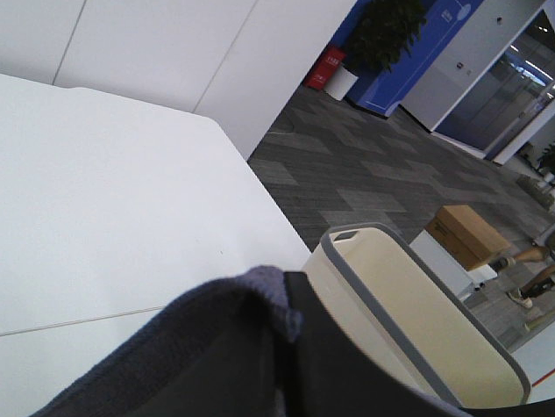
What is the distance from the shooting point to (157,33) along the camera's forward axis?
1.041m

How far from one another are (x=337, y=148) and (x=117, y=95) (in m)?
3.482

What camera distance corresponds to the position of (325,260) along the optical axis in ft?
2.189

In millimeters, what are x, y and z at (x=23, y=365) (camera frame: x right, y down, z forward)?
(-283, 174, 493)

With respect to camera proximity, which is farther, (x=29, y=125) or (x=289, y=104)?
(x=289, y=104)

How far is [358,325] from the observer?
637 mm

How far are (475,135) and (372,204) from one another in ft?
16.232

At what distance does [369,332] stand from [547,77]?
800.5cm

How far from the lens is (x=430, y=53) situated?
6.201m

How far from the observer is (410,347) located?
58.7 centimetres

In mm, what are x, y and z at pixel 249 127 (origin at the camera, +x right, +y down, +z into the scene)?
(-101, -291, 1545)

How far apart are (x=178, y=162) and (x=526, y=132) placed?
7900mm

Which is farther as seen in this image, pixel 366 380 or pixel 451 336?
pixel 451 336

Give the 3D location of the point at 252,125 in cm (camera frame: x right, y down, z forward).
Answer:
(-8.9, -30.1, 154.7)

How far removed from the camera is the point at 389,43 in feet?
18.520

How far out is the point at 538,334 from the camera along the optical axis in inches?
74.67

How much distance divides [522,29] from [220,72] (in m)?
7.233

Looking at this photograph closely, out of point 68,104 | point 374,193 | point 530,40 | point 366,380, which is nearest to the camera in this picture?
point 366,380

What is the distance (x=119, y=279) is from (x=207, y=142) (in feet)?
1.870

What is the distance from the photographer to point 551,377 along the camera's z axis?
1.871m

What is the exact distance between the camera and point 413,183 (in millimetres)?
5053

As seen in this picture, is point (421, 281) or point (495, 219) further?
point (495, 219)

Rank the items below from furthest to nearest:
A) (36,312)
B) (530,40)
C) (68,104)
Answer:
(530,40)
(68,104)
(36,312)
